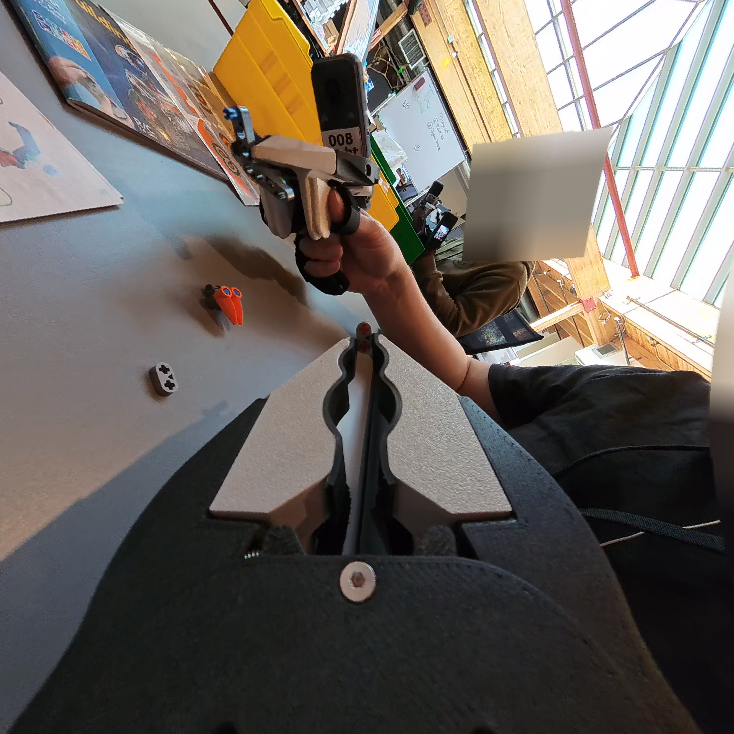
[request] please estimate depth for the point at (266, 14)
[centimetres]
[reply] 34 cm
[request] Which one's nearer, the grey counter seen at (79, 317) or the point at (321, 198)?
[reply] the grey counter seen at (79, 317)
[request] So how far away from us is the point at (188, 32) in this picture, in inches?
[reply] 15 in
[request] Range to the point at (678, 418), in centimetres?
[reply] 30 cm
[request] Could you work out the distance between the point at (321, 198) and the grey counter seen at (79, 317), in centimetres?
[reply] 16 cm
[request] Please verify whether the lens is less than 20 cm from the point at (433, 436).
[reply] yes
